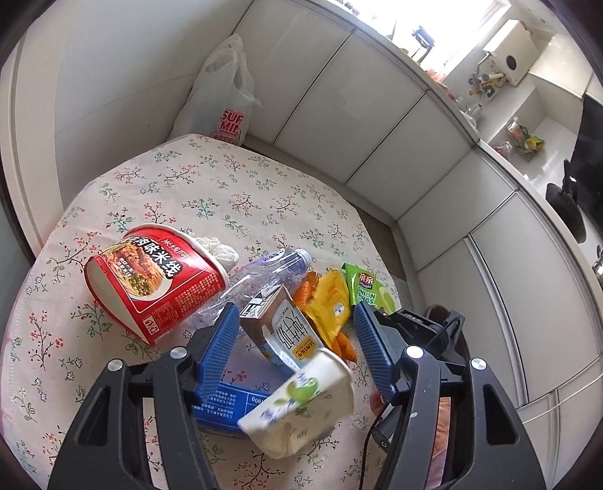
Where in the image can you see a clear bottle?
[271,270]

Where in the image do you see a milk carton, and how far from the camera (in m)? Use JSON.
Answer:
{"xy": [286, 328], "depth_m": 0.228}

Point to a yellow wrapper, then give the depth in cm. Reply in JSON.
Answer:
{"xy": [330, 302], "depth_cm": 29.8}

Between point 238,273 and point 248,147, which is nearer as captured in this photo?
point 238,273

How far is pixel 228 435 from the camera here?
6.38 inches

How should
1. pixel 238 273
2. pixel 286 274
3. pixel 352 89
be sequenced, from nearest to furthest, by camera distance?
pixel 238 273 < pixel 286 274 < pixel 352 89

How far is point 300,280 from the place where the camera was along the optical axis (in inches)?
12.13

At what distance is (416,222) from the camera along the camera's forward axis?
1.128m

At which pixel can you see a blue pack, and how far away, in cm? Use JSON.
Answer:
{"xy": [226, 405], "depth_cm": 14.3}

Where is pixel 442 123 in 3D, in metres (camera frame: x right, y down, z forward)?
(0.680, -0.592, 0.815)

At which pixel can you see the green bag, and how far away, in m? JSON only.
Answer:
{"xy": [368, 288], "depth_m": 0.338}

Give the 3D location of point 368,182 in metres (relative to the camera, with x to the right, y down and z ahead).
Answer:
(0.360, -0.340, 1.108)

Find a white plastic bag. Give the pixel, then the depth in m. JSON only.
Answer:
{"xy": [222, 94], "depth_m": 0.627}

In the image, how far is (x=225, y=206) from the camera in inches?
14.07

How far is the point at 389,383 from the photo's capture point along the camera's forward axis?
0.066m

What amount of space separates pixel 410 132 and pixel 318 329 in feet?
3.317

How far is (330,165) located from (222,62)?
0.683 metres

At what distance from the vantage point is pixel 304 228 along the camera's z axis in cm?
43.2

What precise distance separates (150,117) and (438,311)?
96.8 cm

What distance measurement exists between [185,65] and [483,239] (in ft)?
4.065

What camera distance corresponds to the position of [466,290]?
2.384 ft

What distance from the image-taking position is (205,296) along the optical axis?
0.179 meters

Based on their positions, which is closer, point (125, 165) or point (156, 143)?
point (125, 165)
